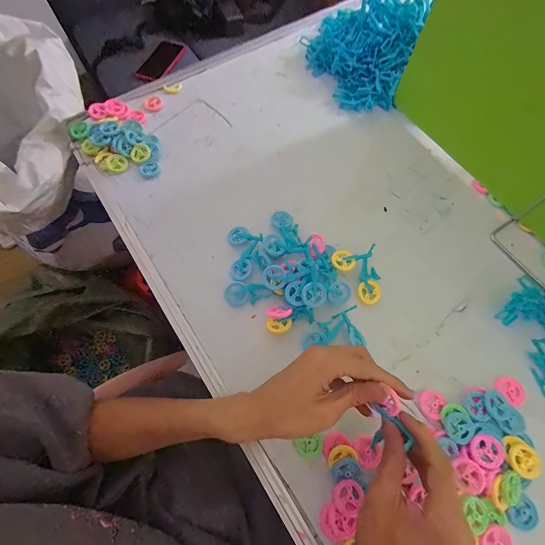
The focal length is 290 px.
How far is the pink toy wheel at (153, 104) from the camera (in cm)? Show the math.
Edges: (143, 104), (163, 104)
Actual size ≈ 3.4 cm
Apparent size = 163 − 143 = 20 px
Depth = focal length × actual size ÷ apparent size = 290 × 3.4 ÷ 20 = 49.3 cm
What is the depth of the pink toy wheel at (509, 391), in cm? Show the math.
Edges: (498, 377), (523, 403)
Actual size ≈ 4.0 cm
Apparent size = √((523 − 498)² + (403 − 377)²) = 36 px
Depth = focal length × actual size ÷ apparent size = 290 × 4.0 ÷ 36 = 32.2 cm
